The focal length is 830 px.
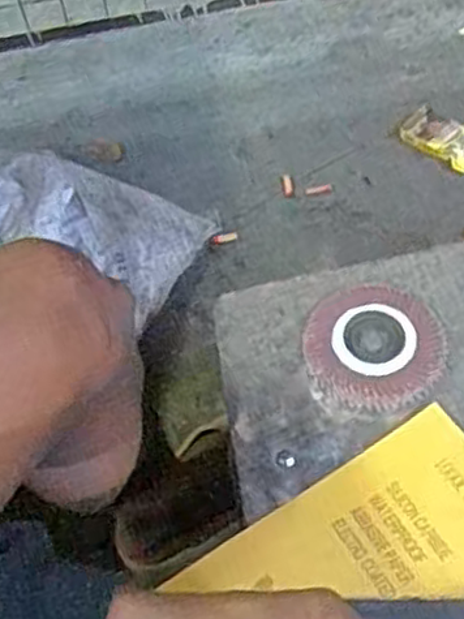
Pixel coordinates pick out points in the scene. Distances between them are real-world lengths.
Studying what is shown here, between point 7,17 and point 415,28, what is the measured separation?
2.114 ft

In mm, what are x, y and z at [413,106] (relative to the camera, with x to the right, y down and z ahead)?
(270, -303, 1230)

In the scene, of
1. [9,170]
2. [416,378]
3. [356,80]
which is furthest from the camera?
[356,80]

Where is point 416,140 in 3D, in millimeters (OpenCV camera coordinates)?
(260, -240, 1171)

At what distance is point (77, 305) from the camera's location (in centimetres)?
45.5

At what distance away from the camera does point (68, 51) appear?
129.7 cm

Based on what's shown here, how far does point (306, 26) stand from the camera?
52.75 inches

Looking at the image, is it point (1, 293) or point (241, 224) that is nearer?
point (1, 293)

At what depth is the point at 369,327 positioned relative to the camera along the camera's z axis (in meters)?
0.526

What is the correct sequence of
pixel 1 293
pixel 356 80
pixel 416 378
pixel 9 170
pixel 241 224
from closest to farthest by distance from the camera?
1. pixel 1 293
2. pixel 416 378
3. pixel 9 170
4. pixel 241 224
5. pixel 356 80

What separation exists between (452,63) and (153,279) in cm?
62.0

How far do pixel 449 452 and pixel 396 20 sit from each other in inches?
40.56

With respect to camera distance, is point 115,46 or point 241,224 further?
point 115,46

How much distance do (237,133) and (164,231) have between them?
10.69 inches

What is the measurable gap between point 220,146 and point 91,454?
2.522ft

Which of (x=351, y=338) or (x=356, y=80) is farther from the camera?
(x=356, y=80)

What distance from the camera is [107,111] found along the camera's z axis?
1.283 metres

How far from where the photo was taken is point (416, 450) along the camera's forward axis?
485 millimetres

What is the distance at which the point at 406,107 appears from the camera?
4.050ft

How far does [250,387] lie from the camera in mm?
518

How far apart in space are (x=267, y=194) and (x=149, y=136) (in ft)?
0.753

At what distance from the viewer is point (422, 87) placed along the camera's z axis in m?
1.256

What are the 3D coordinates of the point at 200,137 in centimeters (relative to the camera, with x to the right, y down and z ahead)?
(-4.9, -26.2, 124.9)
